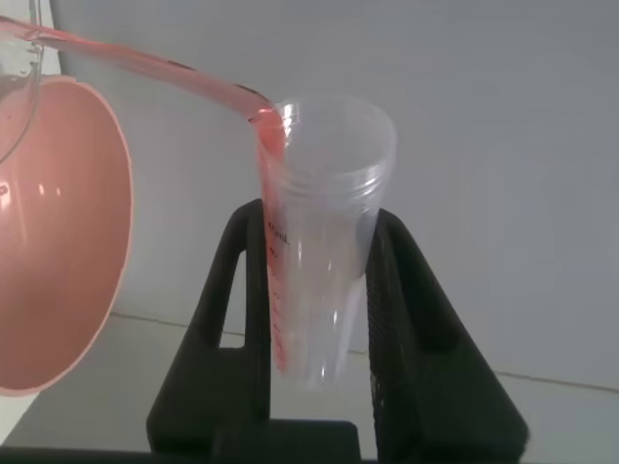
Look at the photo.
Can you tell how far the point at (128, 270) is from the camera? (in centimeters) Approximately 37.7 cm.
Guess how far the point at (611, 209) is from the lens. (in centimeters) Approximately 32.6 cm.
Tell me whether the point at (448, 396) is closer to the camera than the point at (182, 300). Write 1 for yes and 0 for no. 1
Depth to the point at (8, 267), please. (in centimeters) Approximately 22.1 cm.
